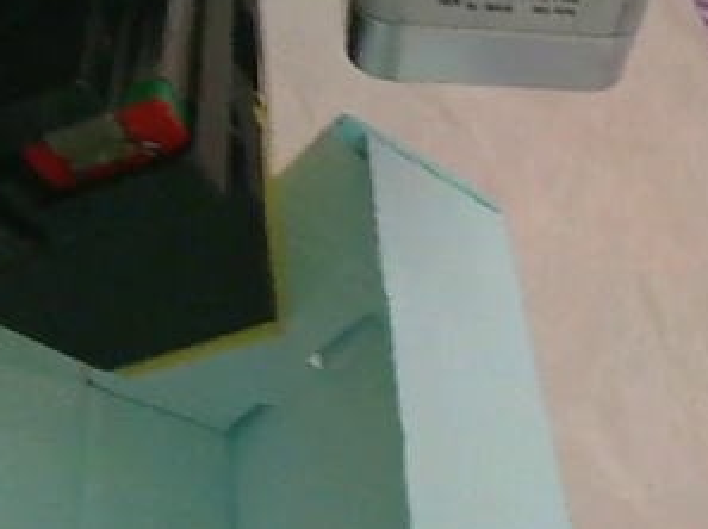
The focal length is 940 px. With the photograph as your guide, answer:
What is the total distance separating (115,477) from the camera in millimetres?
231

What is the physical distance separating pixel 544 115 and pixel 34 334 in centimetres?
27.5

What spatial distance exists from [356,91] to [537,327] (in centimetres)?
11.1

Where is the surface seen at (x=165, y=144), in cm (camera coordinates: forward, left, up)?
(12.3, 2.4, 1.5)

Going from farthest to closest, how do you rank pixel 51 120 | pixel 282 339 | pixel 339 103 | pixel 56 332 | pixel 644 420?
pixel 644 420 → pixel 339 103 → pixel 282 339 → pixel 56 332 → pixel 51 120

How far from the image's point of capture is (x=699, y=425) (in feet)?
1.34

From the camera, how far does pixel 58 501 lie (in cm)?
22.0

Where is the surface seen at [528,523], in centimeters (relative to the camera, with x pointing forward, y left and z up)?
(15.1, -2.9, -4.3)

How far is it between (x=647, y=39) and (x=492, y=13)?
383 millimetres

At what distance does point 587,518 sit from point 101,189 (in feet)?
0.88

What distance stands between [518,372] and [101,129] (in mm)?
86

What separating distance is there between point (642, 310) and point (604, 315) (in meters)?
0.03

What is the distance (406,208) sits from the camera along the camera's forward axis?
166 mm

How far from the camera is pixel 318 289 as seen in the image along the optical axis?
0.20 metres

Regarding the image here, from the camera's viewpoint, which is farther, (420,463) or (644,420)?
(644,420)

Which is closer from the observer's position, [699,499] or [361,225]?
[361,225]

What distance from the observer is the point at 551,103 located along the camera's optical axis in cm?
40.3

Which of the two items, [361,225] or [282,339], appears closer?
[361,225]

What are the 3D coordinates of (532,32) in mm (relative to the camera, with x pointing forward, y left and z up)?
(132, -25, 33)

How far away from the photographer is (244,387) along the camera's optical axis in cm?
23.5

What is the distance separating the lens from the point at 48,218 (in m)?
0.13

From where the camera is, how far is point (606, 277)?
39.3cm

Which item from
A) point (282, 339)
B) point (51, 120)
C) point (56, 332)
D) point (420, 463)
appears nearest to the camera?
point (51, 120)
